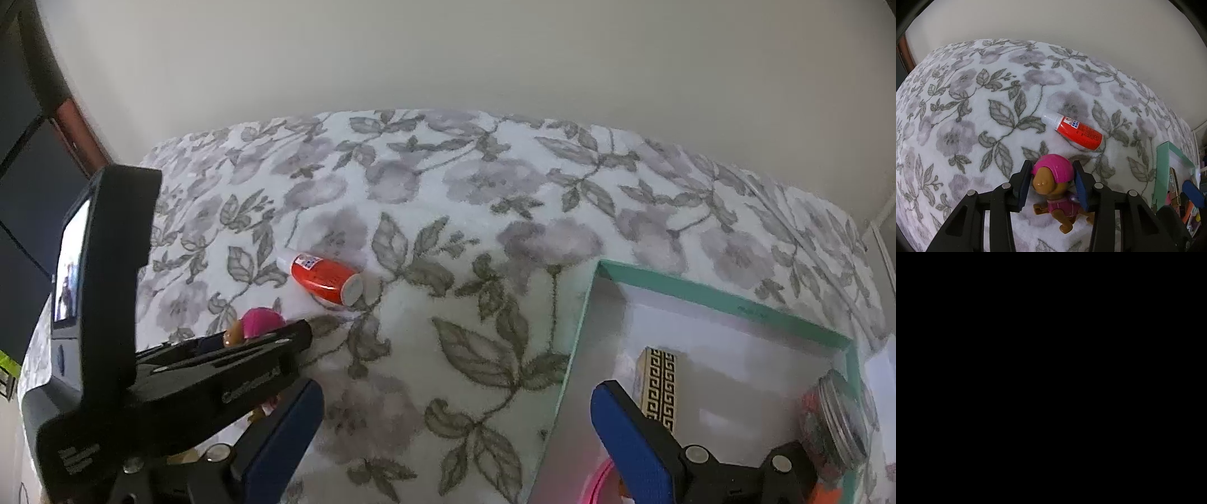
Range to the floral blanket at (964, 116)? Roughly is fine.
I'd estimate 14 cm.
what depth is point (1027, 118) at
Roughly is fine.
The camera is 15 cm from point (1027, 118).
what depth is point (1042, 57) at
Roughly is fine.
21 cm, roughly.
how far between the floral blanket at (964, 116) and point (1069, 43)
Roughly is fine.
Estimated: 29 cm.
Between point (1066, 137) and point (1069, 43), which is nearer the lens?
It looks like point (1066, 137) is nearer.
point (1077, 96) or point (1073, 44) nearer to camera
Point (1077, 96) is closer.
